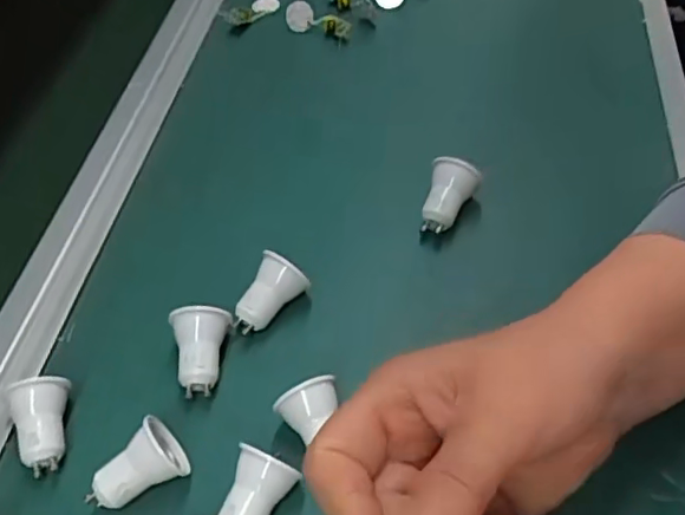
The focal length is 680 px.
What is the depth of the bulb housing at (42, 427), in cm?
34.9
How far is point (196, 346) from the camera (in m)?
0.35
